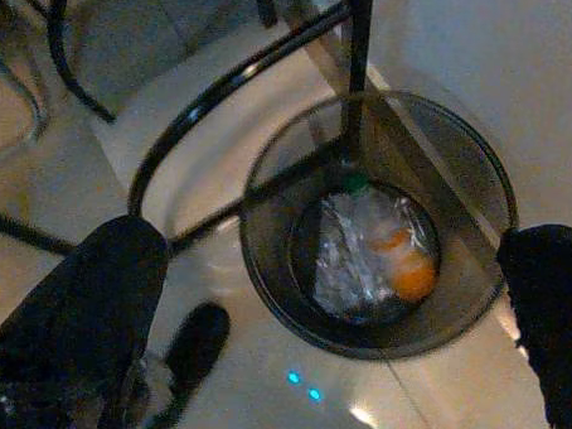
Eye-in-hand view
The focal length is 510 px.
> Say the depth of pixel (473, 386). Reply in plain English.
The range from the camera to pixel (473, 386) is 0.626 m.
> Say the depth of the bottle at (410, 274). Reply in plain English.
The range from the camera to the bottle at (410, 274) is 0.624 m.
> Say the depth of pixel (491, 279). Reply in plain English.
The range from the camera to pixel (491, 279) is 0.506 m.
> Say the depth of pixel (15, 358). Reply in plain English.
The range from the camera to pixel (15, 358) is 0.067 m.
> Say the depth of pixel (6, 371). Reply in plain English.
The range from the camera to pixel (6, 371) is 0.065 m.
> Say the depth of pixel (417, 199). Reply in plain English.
The range from the camera to pixel (417, 199) is 0.647 m.
